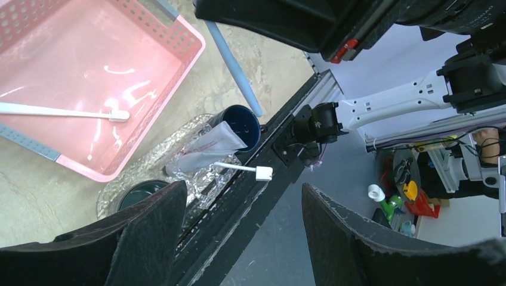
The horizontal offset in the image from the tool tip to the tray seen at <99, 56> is 25.2 cm left.
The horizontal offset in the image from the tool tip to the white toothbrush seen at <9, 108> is 31.5 cm left.
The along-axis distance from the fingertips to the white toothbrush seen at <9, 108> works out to 17.6 cm.
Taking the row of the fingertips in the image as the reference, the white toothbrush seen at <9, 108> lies above it.
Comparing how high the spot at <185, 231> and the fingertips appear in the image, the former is lower.
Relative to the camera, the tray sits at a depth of 42.0 cm.
